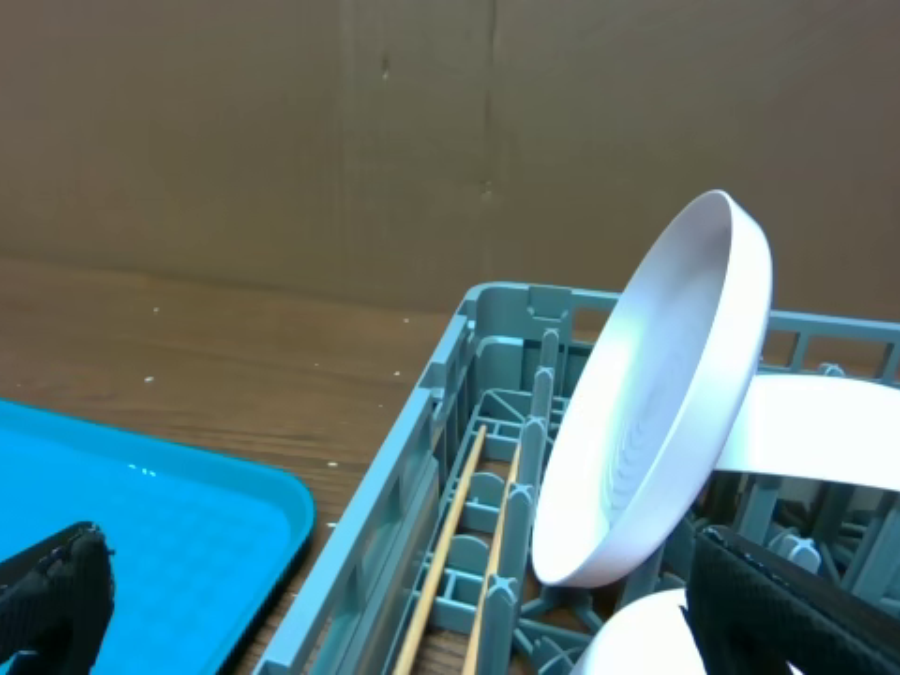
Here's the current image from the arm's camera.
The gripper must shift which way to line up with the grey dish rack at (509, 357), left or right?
right

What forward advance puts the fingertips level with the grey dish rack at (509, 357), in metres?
0.333 m

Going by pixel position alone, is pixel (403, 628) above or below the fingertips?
below

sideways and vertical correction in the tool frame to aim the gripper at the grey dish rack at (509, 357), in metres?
right: 0.080 m, down: 0.131 m

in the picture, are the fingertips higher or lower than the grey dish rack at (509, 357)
lower

